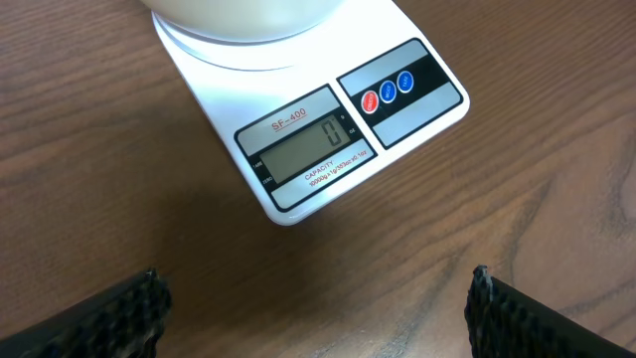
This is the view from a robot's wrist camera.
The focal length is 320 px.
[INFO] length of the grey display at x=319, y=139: 5.1 cm
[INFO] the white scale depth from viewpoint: 19.5 cm
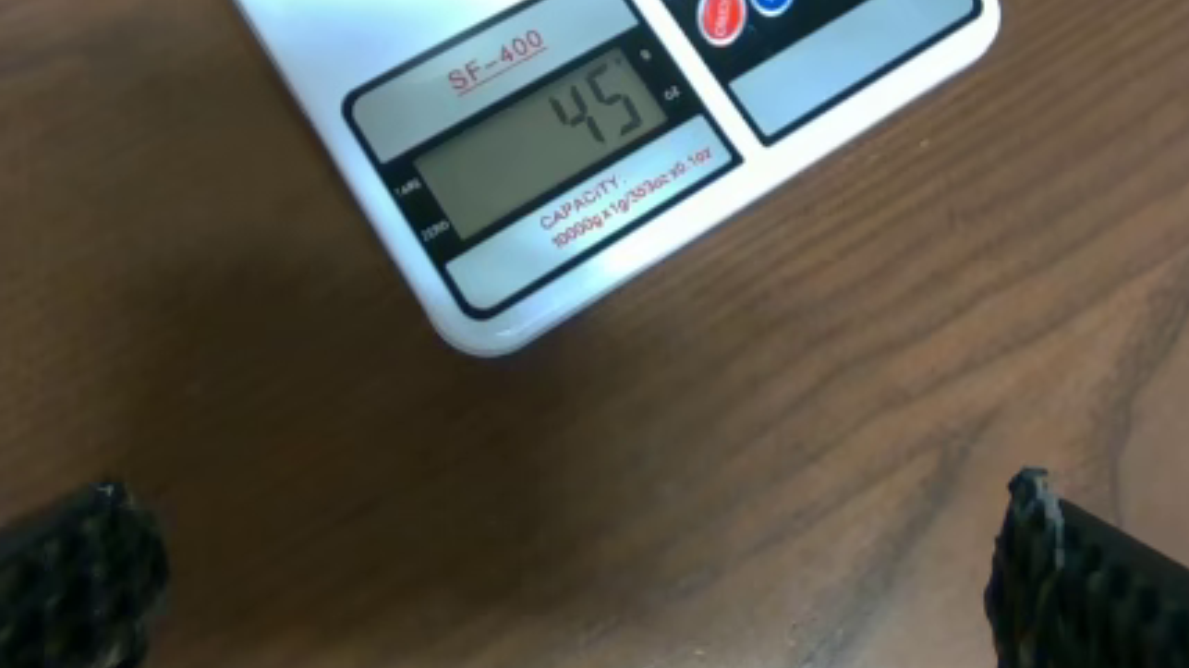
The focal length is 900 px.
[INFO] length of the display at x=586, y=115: 5.1 cm
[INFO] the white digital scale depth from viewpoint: 19.7 cm
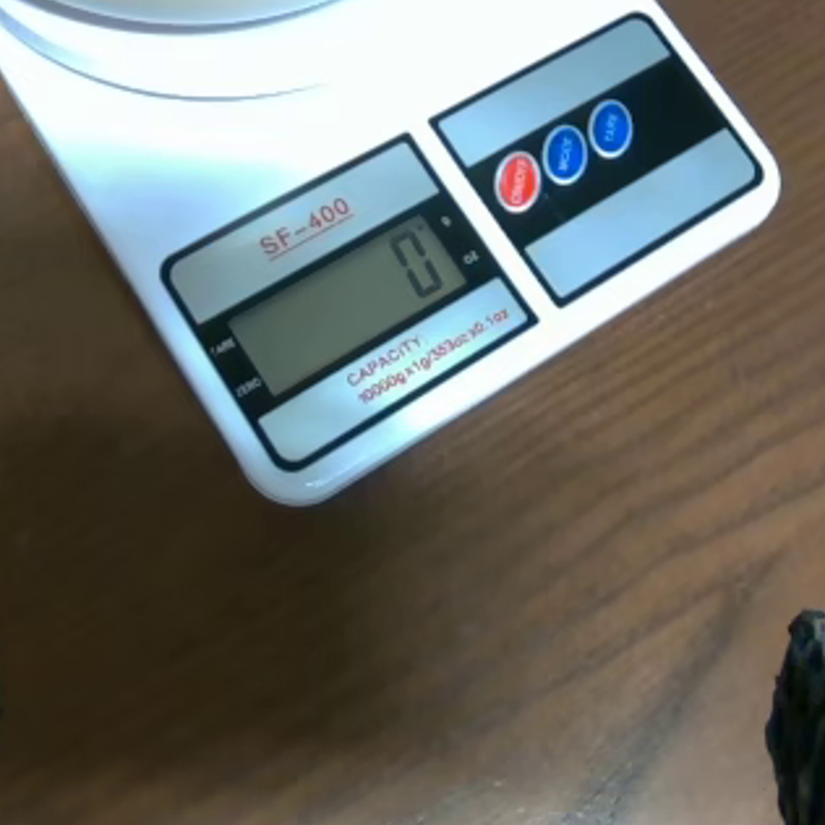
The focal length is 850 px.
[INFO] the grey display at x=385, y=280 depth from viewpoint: 19.2 cm
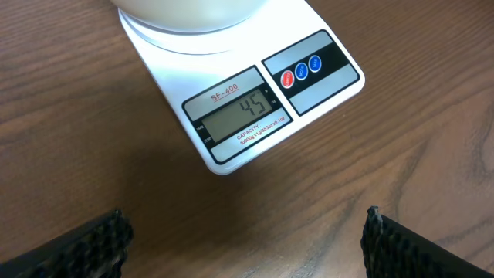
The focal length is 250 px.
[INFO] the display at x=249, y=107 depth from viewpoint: 19.1 cm
